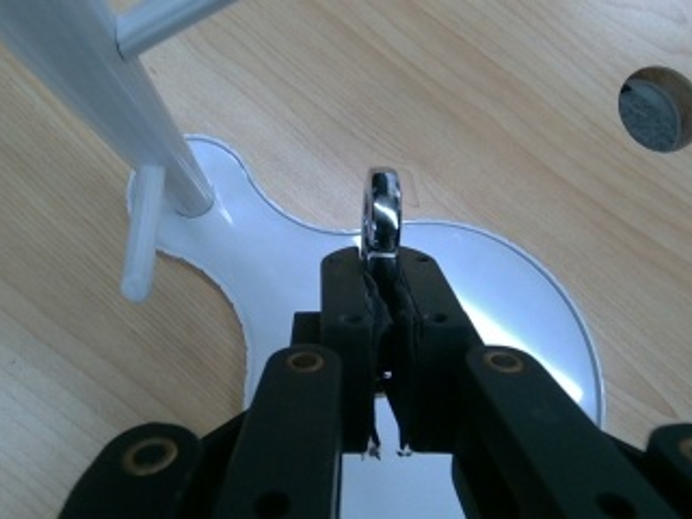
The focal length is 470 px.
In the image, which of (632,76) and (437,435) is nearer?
(437,435)

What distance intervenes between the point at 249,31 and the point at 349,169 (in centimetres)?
8.8

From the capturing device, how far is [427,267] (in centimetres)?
10.2

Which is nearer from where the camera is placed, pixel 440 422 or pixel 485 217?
pixel 440 422

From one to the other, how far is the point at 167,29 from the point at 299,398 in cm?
7.4

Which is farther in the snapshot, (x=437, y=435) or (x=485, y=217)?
(x=485, y=217)

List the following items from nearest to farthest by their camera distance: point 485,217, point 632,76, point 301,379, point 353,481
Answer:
1. point 301,379
2. point 353,481
3. point 485,217
4. point 632,76

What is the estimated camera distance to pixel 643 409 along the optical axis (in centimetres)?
24.1

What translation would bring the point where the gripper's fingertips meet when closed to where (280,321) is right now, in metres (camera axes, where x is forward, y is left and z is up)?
(0.100, 0.036, -0.022)

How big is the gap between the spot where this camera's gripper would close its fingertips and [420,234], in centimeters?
11.9

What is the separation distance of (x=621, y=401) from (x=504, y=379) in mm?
215

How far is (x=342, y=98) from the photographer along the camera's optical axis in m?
0.241

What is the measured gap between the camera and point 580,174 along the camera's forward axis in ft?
0.823

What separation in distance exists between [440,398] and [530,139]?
208 millimetres

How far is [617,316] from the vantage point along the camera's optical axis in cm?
24.5

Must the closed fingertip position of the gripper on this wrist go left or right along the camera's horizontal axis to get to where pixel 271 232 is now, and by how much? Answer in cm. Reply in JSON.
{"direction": "left", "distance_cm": 4.1}

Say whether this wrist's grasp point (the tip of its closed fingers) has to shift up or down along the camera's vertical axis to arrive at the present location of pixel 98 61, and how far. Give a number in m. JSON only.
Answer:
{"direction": "up", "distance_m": 0.045}

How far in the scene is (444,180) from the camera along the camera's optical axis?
24.2cm

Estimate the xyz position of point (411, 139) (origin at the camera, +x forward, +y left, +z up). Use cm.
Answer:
(24.3, -3.4, 6.2)

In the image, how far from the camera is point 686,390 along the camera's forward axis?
245 mm

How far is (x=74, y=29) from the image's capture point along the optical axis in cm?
8.0

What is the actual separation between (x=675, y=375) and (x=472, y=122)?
168 mm

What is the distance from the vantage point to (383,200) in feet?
0.307

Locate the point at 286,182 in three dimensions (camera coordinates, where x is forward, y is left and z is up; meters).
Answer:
(0.233, 0.030, 0.038)

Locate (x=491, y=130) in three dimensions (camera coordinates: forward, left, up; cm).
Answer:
(24.8, -7.6, 6.8)

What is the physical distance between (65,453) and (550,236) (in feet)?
0.838

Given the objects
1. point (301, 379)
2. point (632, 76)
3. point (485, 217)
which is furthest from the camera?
point (632, 76)
